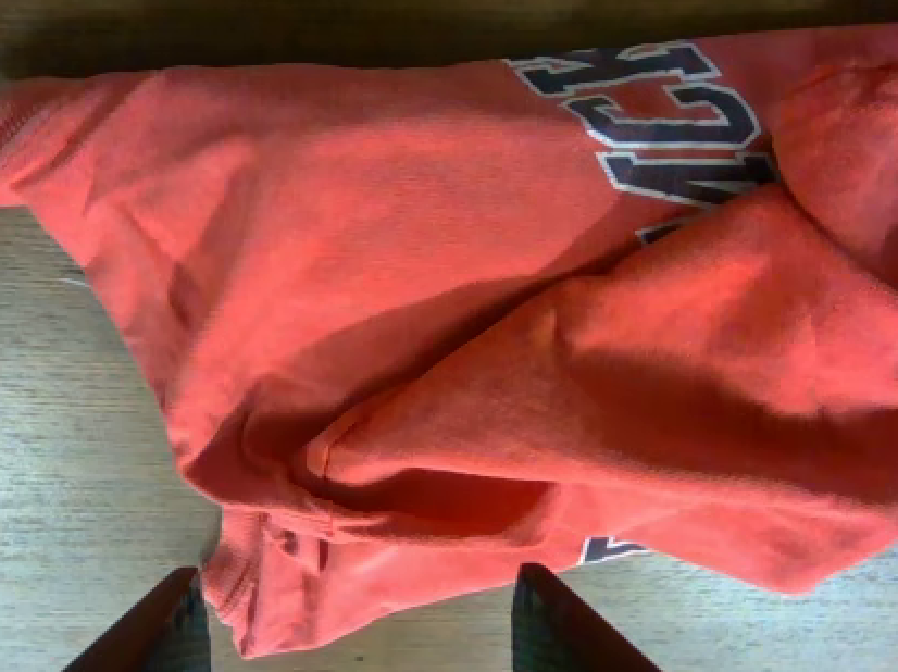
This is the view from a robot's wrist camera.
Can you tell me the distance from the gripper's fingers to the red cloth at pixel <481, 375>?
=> 9.0 centimetres
